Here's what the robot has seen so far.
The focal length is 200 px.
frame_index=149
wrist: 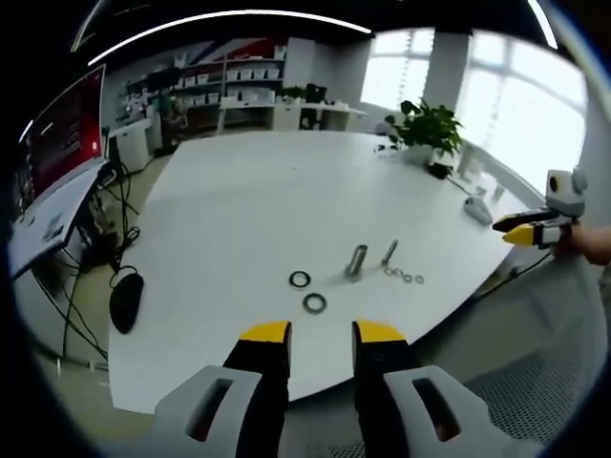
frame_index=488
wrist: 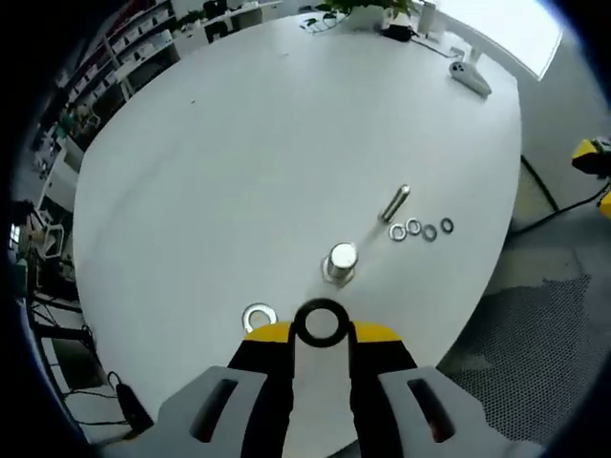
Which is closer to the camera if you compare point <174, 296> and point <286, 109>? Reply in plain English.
Between point <174, 296> and point <286, 109>, the lens is nearest to point <174, 296>.
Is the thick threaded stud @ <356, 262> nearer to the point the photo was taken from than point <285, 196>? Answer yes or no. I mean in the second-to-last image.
Yes
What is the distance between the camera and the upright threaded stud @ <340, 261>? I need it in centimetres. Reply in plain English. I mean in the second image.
Relative to the camera, the upright threaded stud @ <340, 261> sits at a depth of 12.9 cm.
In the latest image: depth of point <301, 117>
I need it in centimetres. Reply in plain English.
The distance between the lens and point <301, 117> is 26.2 cm.
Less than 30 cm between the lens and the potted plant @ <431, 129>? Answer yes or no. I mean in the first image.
No
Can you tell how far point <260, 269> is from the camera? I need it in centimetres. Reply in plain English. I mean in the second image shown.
Measured from the camera, point <260, 269> is 19.5 cm away.
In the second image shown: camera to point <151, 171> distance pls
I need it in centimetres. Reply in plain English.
The depth of point <151, 171> is 24.6 cm.
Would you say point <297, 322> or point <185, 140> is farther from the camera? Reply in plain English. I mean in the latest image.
Comparing how far point <297, 322> and point <185, 140> are from the camera, the farther is point <185, 140>.
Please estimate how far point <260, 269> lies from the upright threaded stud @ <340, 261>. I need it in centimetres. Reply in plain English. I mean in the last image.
Straight-line distance, point <260, 269> to the upright threaded stud @ <340, 261>: 10.0 cm.
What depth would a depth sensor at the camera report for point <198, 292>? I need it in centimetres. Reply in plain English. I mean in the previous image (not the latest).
Measured from the camera, point <198, 292> is 27.4 cm away.
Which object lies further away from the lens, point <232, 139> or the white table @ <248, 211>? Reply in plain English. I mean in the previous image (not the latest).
From the camera's viewpoint, the farther of point <232, 139> and the white table @ <248, 211> is point <232, 139>.
